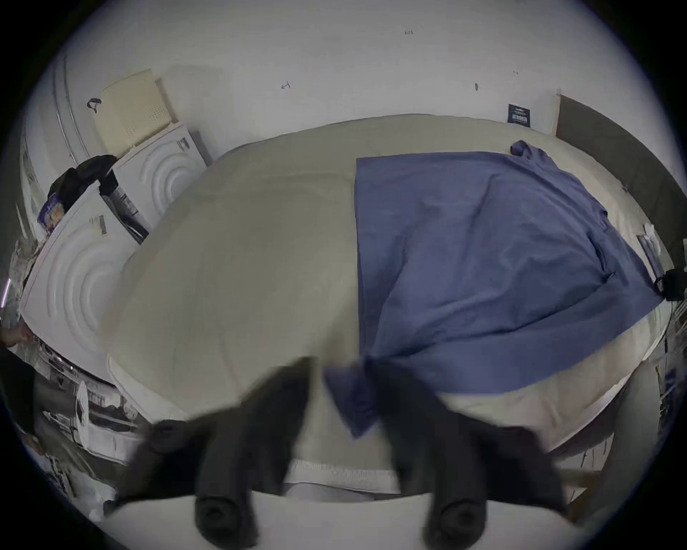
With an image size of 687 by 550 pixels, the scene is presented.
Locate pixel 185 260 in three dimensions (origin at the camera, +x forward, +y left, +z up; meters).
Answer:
(0.332, 0.323, 0.031)

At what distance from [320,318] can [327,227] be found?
0.137 m

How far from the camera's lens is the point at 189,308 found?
25.9cm

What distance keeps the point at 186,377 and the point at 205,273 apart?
0.173m

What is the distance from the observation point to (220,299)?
0.833ft

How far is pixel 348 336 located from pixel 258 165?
60.5 centimetres

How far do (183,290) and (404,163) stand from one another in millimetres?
474

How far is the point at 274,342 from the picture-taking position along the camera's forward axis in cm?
20.3

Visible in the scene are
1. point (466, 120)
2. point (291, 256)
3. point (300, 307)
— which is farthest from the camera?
point (466, 120)

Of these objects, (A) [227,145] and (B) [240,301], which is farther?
(A) [227,145]

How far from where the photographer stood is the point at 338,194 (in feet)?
1.090

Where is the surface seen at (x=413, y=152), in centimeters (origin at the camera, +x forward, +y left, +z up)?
(40.3, -16.3, 29.0)

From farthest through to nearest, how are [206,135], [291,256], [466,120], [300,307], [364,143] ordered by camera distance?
[206,135], [466,120], [364,143], [291,256], [300,307]

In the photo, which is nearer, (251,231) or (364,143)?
(251,231)

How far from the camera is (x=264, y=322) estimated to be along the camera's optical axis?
0.722 ft

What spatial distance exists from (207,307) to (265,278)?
0.338ft

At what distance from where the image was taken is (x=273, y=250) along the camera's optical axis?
28.3 cm

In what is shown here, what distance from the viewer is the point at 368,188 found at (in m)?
0.317

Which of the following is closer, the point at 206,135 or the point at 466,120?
the point at 466,120

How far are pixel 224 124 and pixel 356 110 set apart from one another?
30.09 inches

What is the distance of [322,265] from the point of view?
249mm

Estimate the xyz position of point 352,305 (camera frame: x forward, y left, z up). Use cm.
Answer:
(21.1, -0.9, -3.1)

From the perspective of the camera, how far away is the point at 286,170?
449 millimetres
